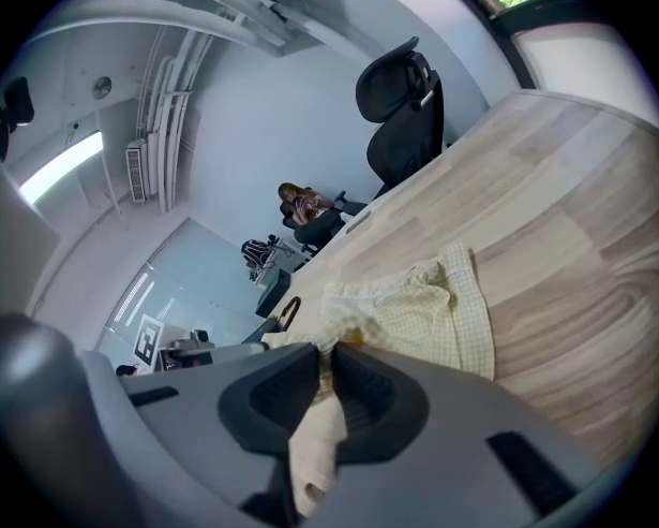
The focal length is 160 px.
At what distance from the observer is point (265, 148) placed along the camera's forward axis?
4.935 ft

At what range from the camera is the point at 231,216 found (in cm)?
222.8

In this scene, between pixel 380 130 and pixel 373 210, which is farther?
pixel 373 210

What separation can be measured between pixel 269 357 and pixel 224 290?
262.2 cm

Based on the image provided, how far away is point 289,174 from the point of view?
169.4 centimetres

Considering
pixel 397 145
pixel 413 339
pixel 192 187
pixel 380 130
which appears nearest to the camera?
pixel 413 339

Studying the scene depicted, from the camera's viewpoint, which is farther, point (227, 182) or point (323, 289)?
point (227, 182)

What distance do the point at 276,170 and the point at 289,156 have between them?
234 mm

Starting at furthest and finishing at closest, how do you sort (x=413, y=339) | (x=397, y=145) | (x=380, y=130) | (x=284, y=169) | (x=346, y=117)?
(x=284, y=169)
(x=346, y=117)
(x=397, y=145)
(x=380, y=130)
(x=413, y=339)

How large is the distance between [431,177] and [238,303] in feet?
8.62

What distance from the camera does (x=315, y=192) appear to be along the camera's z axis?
5.123 ft

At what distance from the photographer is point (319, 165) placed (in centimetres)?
158.5

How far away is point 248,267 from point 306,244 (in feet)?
5.86

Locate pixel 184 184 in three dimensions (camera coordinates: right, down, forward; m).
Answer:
(-2.352, -1.301, 1.931)

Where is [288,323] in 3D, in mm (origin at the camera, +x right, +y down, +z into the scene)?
(-141, 207, 533)

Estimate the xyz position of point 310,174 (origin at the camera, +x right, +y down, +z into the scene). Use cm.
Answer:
(-21.4, -100.3, 166.5)

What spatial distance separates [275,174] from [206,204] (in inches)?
55.83

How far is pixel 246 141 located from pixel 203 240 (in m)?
1.71

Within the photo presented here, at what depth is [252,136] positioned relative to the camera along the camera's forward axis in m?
1.41

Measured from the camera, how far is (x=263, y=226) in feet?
7.48

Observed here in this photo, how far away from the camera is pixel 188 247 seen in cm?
202.5

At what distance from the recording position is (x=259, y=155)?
1.56m

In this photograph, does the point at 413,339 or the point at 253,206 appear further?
the point at 253,206
